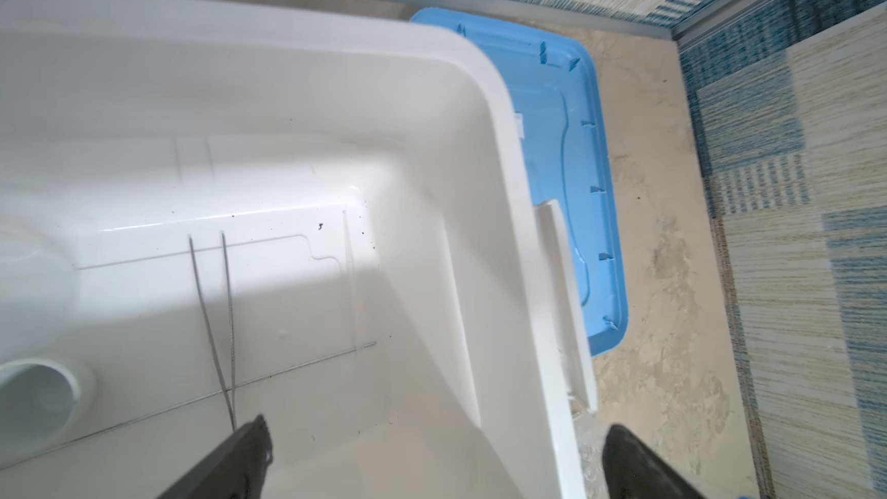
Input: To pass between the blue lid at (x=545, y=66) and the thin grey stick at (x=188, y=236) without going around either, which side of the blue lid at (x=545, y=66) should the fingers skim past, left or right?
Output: left
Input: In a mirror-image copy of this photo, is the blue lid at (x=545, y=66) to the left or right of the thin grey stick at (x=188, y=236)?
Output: left
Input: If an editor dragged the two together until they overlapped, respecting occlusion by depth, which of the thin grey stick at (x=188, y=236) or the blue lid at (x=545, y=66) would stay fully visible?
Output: the thin grey stick
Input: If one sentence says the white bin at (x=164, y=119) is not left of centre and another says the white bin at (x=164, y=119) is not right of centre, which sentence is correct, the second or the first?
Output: the second
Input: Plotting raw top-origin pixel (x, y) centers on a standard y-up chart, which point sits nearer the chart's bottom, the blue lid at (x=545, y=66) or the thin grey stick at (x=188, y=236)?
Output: the blue lid
